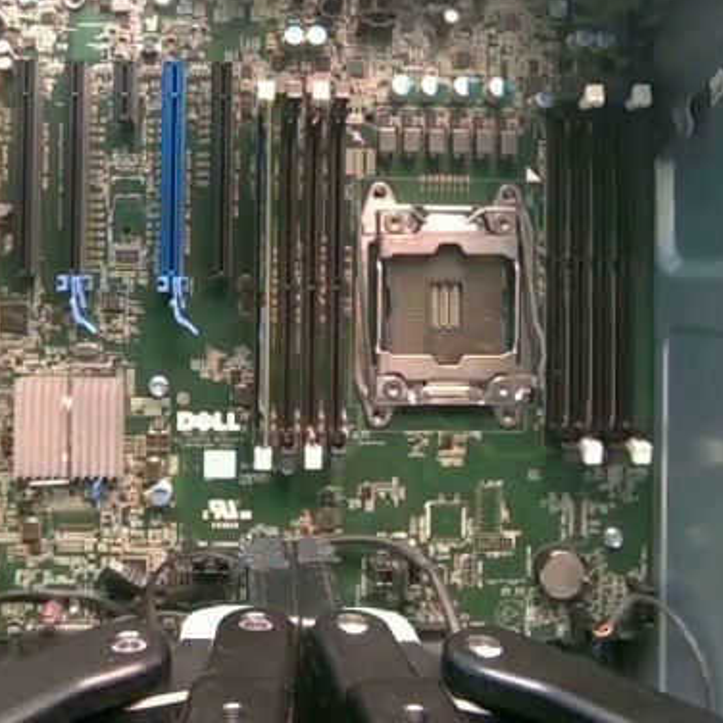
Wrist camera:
If x runs from the photo's left edge rightward, is the processor socket at [445, 302]'s x minus the finned silver heatsink at [68, 423]'s x negative?
no

Cropping away the lower part of the picture bit by bit, which of the processor socket at [445, 302] or the finned silver heatsink at [68, 423] is the last to remain?
the processor socket

Measuring how far the processor socket at [445, 302] is from the finned silver heatsink at [68, 423], with the tape's end hooked on the processor socket at [445, 302], which way does the tape run across the photo: right or left?
left

Would the processor socket at [445, 302] have a smaller row number than the finned silver heatsink at [68, 423] in an image array where row 0 is the top?
yes

